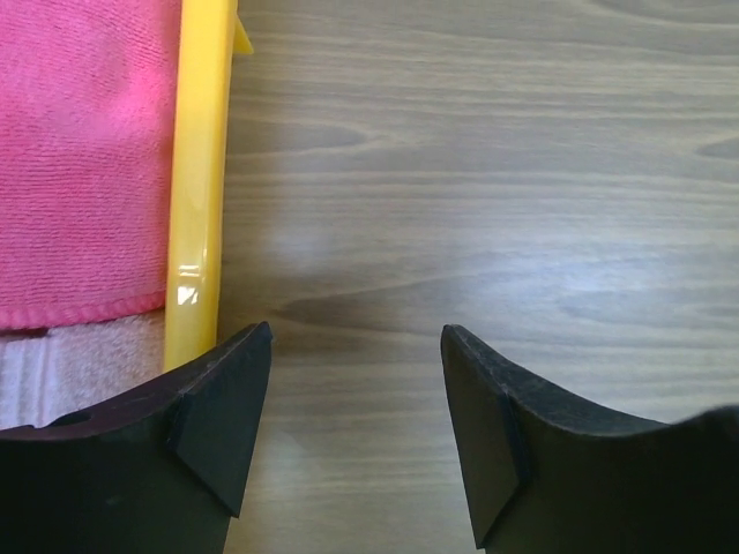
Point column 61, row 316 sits 16 cm from the camera.
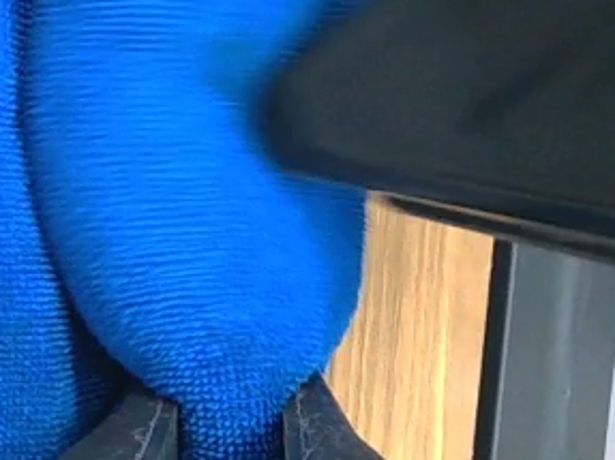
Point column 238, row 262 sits 13 cm from the camera.
